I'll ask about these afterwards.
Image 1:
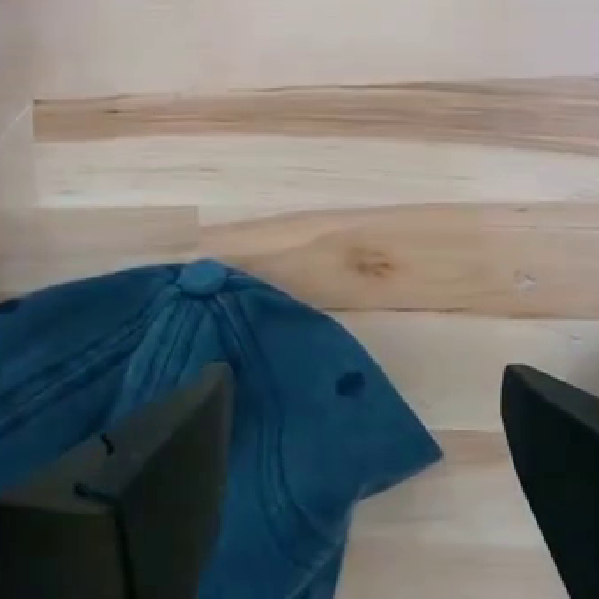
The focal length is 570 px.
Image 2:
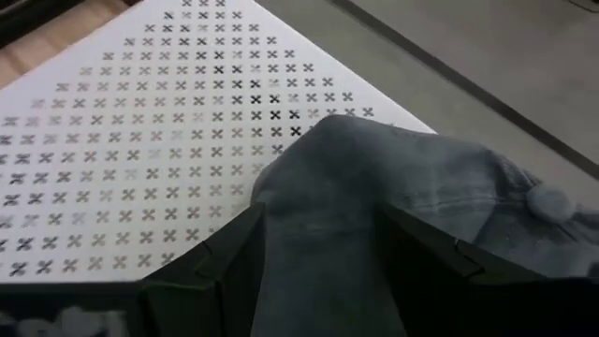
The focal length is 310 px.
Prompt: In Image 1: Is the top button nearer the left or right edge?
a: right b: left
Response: b

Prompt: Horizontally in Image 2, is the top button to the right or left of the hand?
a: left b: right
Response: b

